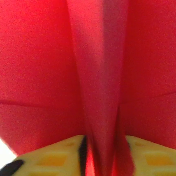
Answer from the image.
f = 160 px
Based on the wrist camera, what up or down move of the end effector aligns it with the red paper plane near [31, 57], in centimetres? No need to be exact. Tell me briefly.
Around 5 cm up, I think.
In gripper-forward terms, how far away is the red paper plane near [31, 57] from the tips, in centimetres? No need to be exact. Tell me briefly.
Around 1 cm forward.
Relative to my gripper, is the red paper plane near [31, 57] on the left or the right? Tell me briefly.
That's left.
